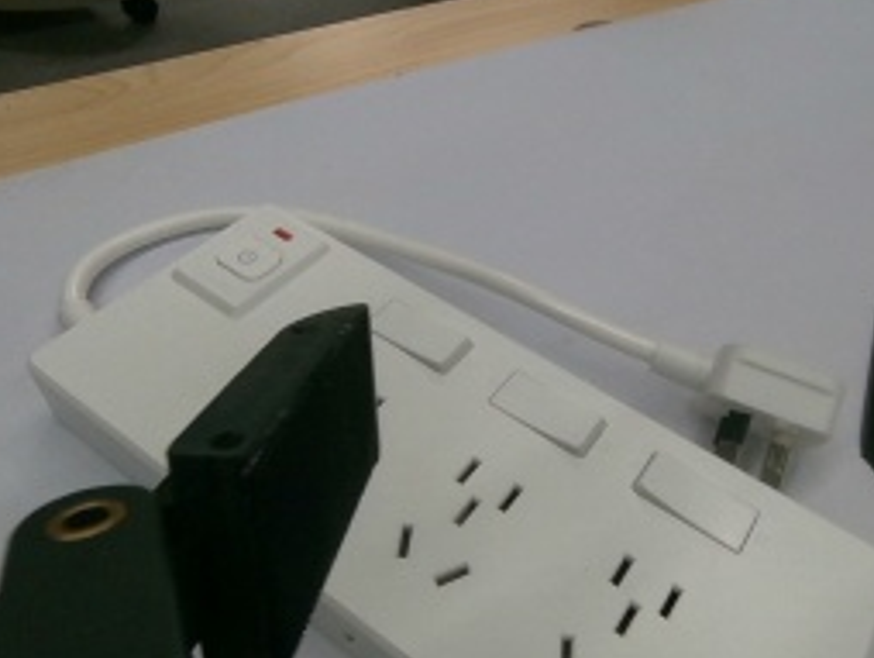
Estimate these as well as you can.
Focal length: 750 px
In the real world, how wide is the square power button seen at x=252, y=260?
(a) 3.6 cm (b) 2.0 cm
(a) 3.6 cm
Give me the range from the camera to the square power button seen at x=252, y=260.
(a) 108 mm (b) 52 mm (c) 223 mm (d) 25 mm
(c) 223 mm
